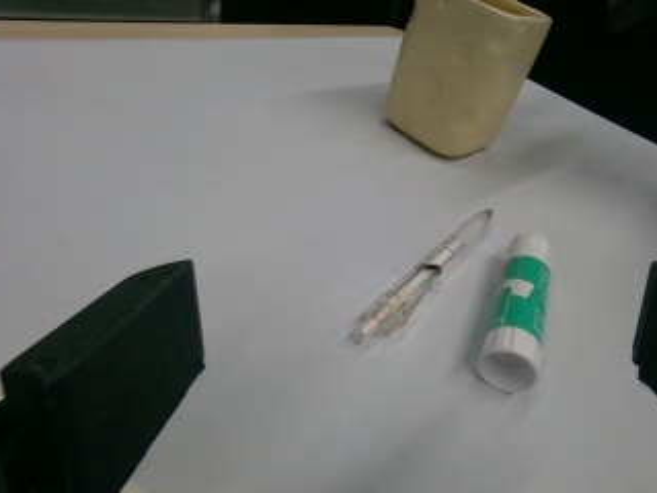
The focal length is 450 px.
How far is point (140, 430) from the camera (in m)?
0.067
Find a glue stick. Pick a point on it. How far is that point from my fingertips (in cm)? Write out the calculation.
Where the fingertips would meet: at (415, 276), depth ≈ 11.4 cm
Glue stick: at (516, 309), depth ≈ 20.5 cm
Forward = object depth − fingertip depth = 20.5 − 11.4 = 9.1 cm
Right of the fingertips ≈ 5.4 cm
Down from the fingertips ≈ 2.1 cm
Distance = √(forward² + right² + down²) = √(9.1² + 5.4² + 2.1²) = 10.8 cm
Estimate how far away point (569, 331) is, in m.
0.242
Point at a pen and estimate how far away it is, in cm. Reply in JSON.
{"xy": [426, 278], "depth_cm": 22.8}
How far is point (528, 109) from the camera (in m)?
0.503
